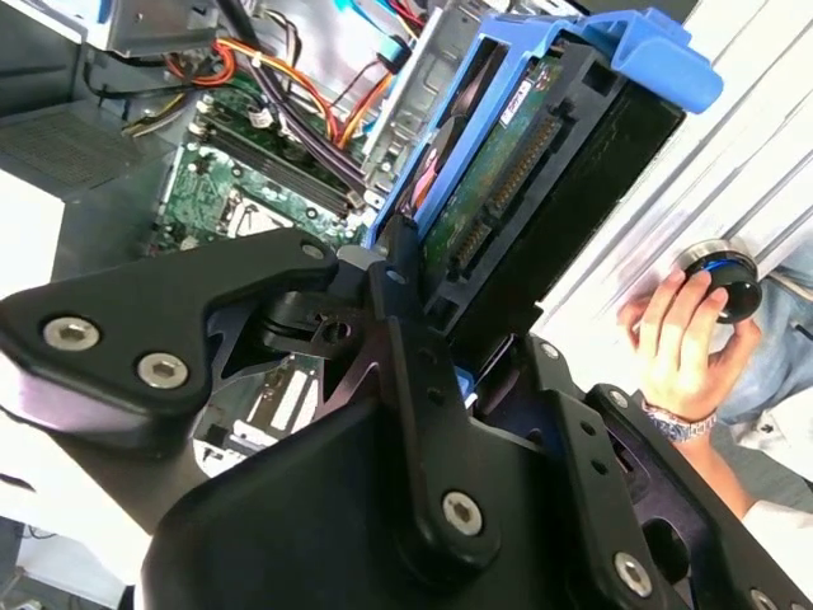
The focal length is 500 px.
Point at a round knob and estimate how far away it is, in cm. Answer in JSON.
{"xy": [732, 270], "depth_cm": 42.7}
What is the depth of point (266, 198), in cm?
45.6
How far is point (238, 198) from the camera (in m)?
0.46
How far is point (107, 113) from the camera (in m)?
0.44
